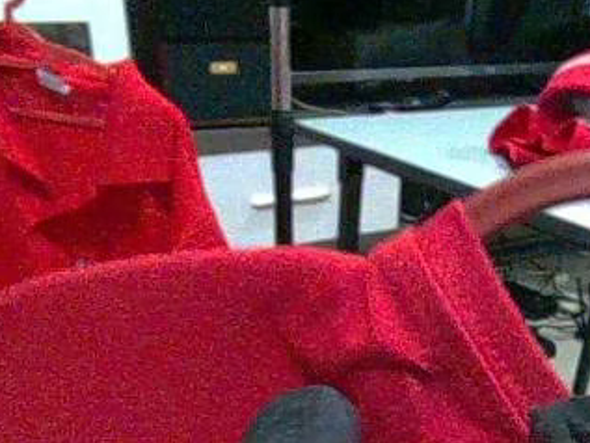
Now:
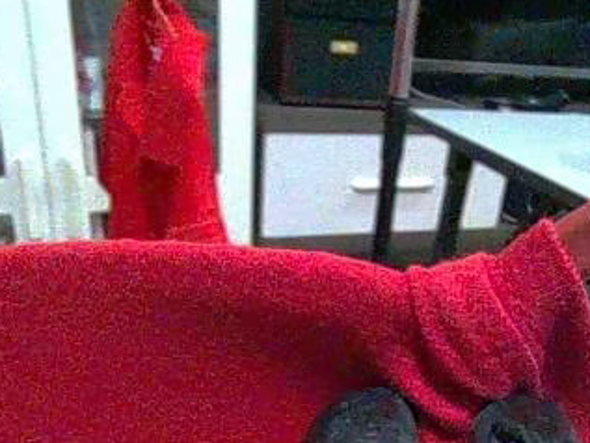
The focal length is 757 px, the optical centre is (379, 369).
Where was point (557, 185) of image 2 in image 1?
[448, 179]
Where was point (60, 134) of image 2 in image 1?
out of view
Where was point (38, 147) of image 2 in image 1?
out of view
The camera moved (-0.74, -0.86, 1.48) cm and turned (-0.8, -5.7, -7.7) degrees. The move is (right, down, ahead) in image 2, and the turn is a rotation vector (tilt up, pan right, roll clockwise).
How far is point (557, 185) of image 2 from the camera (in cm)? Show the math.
Same point in image 1: (448, 179)
Lens distortion: small
Corrected for the turn = (448, 179) rotated by (0.8, 5.7, 7.7) degrees = (551, 181)
Disparity in x = 551 − 557 = -6 px, too small to triangulate
Depth ≈ 75.6 cm
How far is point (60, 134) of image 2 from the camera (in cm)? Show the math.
Same point in image 1: out of view, so can't triangulate
Depth ≈ 125.9 cm
